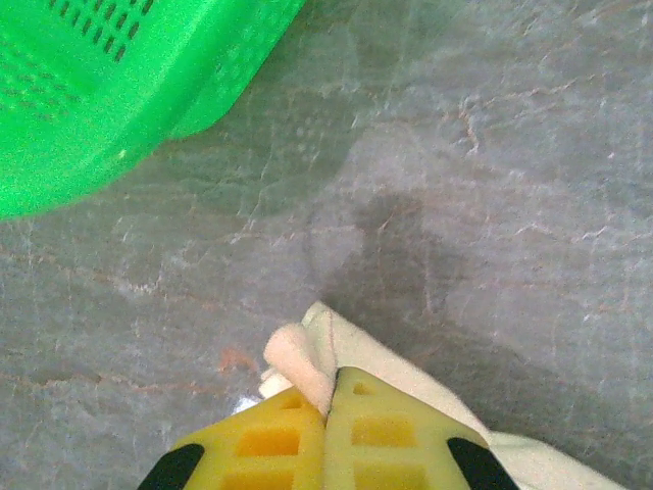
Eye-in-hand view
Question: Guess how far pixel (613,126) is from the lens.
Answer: About 0.148 metres.

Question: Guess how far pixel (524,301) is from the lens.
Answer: About 0.157 metres.

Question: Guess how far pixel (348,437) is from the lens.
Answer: About 0.063 metres.

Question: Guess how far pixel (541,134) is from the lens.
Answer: About 0.153 metres.

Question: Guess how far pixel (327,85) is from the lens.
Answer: About 0.164 metres.

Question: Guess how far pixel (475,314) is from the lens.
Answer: About 0.160 metres.

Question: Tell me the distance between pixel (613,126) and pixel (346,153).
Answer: About 0.101 metres.

